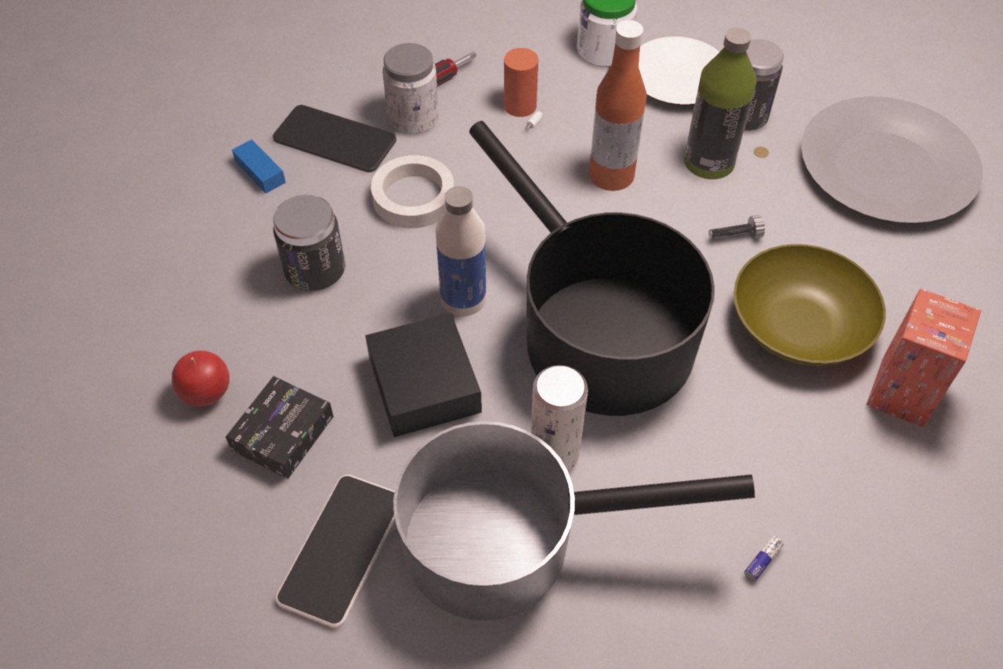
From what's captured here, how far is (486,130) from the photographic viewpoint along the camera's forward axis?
119.2cm

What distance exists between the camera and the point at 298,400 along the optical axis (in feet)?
3.638

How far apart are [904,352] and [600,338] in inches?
12.90

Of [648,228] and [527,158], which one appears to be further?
[527,158]

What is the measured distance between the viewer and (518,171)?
1.171 m

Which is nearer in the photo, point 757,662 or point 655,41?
point 757,662

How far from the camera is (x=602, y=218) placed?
3.801 feet

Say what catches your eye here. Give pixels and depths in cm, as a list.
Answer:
- jar (309, 242): 116.3 cm
- bolt (751, 228): 127.2 cm

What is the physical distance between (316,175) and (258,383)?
32.5 centimetres

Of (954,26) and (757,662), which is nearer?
(757,662)

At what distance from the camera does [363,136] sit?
137.8 cm

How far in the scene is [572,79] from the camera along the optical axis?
4.784ft

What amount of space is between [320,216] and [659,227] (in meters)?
0.383

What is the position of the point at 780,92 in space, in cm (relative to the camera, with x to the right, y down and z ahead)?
(39.1, -33.9, 144.4)

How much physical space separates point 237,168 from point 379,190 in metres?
0.205

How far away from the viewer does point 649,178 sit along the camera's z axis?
1346 millimetres

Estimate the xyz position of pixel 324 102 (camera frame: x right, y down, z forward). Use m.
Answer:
(-0.245, -0.322, 1.430)

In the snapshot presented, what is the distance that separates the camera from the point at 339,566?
3.354 feet
